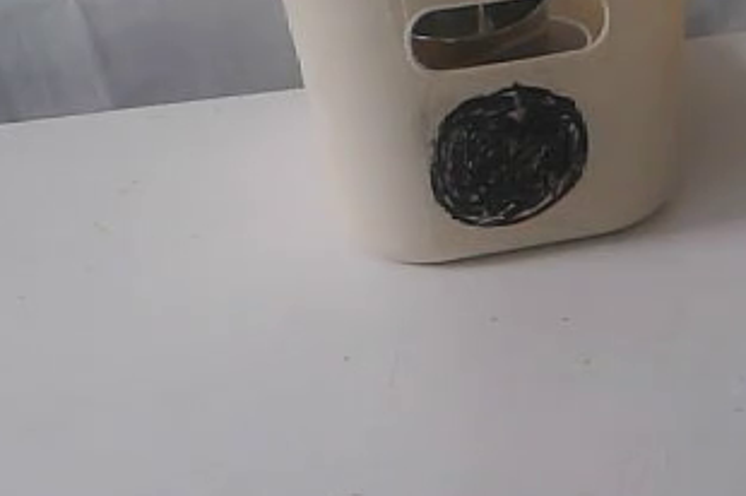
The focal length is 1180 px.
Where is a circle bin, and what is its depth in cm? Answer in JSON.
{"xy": [468, 152], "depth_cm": 48.6}
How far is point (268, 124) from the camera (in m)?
0.677
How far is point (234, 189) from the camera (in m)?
0.611
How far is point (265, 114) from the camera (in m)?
0.691
